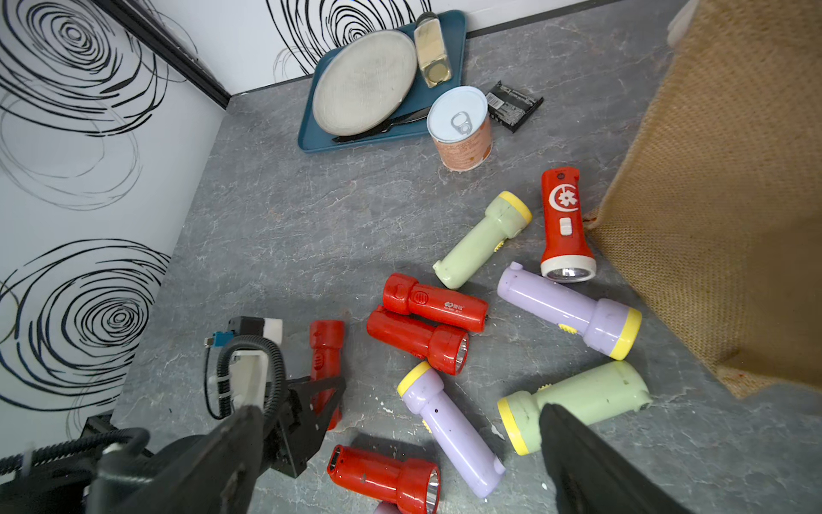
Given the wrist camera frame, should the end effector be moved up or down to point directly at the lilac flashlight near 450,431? Down
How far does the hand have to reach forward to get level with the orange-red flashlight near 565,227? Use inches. 8.3 in
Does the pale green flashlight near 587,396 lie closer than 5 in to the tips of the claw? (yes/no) No
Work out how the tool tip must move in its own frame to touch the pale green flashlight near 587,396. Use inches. Right by 6.2 in / down by 4.9 in / forward by 4.3 in
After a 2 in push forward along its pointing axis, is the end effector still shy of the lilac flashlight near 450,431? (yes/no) Yes
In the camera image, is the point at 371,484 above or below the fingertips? Below
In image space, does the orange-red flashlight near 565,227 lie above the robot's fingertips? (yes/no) Yes
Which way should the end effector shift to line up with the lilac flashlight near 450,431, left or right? Right
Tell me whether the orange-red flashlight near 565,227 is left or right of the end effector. Right
